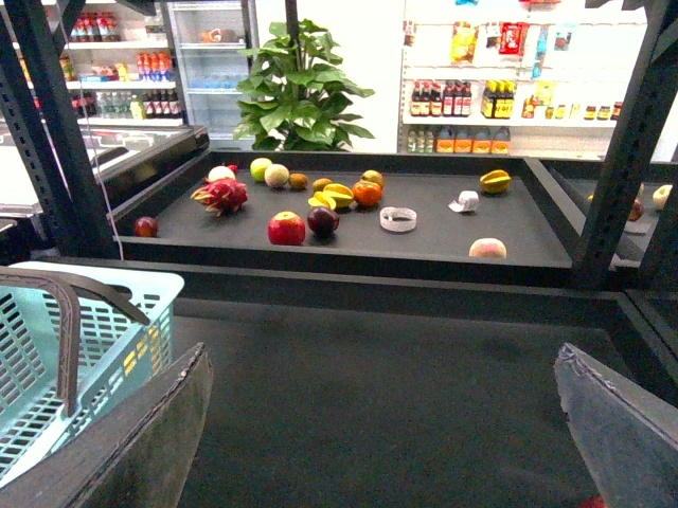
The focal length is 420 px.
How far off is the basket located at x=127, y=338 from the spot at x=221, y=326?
Approximately 12.4 inches
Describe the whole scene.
This looks like a shop, with a dark surface in the foreground and a pale green basket at the left. Behind it, assorted fruit is spread over a dark display counter. Further back are a leafy green plant and shelves of bottles and packaged goods.
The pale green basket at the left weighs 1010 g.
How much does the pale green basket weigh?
The pale green basket weighs 1010 g.
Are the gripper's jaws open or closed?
The gripper's jaws are wide open.
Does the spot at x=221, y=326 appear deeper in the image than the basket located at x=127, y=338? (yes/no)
Yes
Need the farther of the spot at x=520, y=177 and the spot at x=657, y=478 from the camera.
The spot at x=520, y=177
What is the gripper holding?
Nothing
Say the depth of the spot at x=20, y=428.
Approximately 22.4 inches
